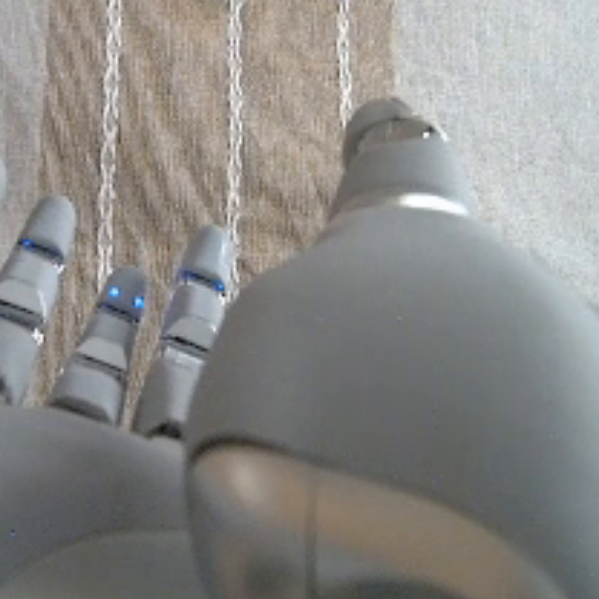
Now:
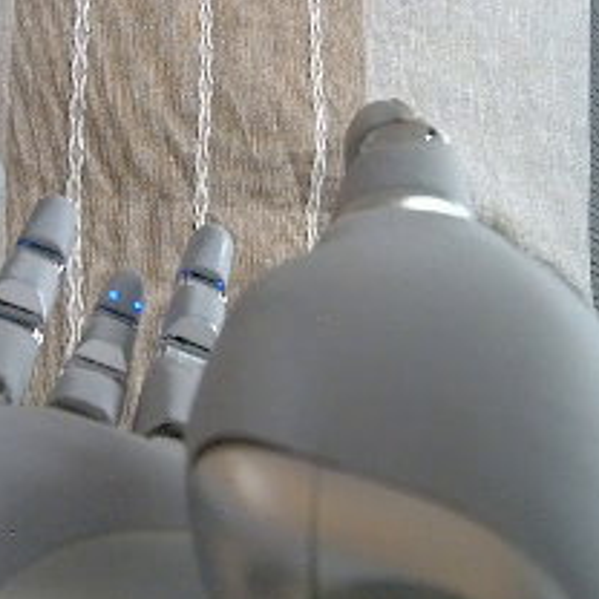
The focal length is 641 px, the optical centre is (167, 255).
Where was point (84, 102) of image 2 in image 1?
[115, 151]
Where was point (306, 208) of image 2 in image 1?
hidden
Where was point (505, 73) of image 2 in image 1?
[538, 112]
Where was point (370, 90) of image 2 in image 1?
hidden
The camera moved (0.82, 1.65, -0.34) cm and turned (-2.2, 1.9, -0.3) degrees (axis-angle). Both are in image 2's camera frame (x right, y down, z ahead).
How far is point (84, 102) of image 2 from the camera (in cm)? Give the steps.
Match in image 1: (115, 151)
Lens distortion: small, but non-square pixels can throw off triangulation
Estimated depth ≈ 51.9 cm
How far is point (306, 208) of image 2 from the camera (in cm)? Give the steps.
Match in image 1: hidden, so can't triangulate
Estimated depth ≈ 57.0 cm
